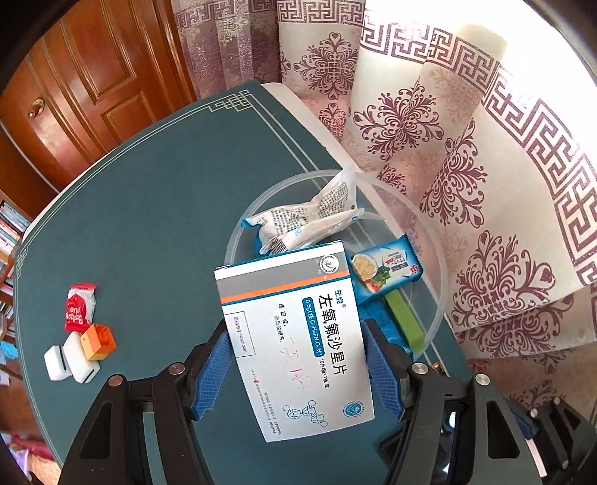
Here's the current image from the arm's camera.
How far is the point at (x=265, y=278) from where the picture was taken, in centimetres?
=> 10.3 cm
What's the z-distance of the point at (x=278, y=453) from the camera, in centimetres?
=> 17.7 cm
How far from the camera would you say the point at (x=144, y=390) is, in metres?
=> 0.063 m
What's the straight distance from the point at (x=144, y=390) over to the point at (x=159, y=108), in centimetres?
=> 99.3 cm
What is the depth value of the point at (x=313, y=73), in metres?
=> 0.302 m
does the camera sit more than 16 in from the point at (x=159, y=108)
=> yes
